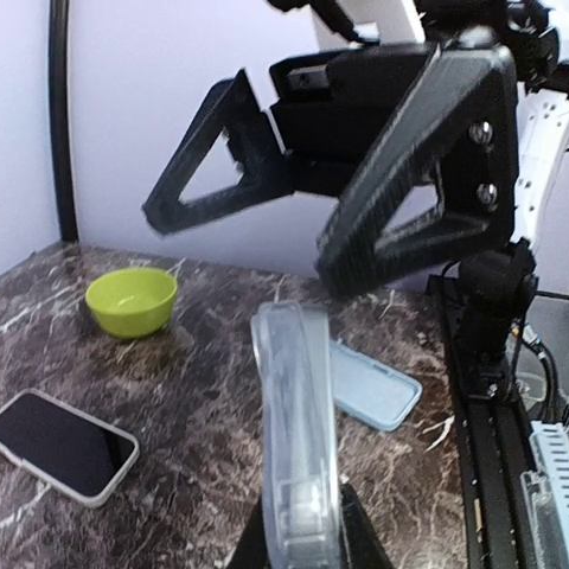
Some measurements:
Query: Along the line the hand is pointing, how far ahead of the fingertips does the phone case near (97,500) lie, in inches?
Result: Looks like 4.0 inches.
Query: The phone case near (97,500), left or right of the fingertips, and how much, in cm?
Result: Estimate: 15.5 centimeters left.
